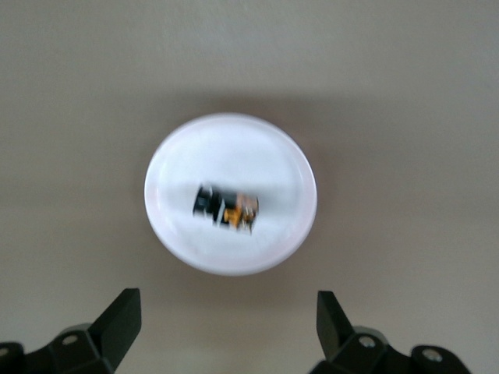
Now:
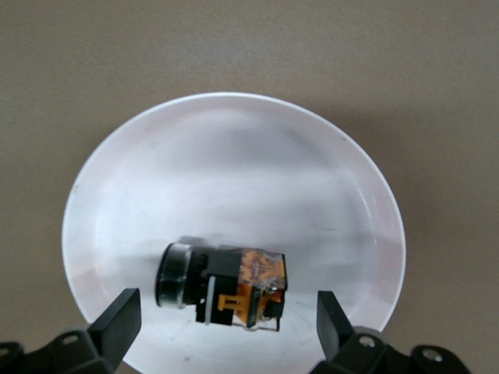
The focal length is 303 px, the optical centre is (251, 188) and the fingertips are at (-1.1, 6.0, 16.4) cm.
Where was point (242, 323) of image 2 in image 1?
[234, 230]
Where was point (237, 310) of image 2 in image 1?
[232, 222]
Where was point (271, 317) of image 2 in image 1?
[248, 228]
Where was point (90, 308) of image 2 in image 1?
[150, 210]
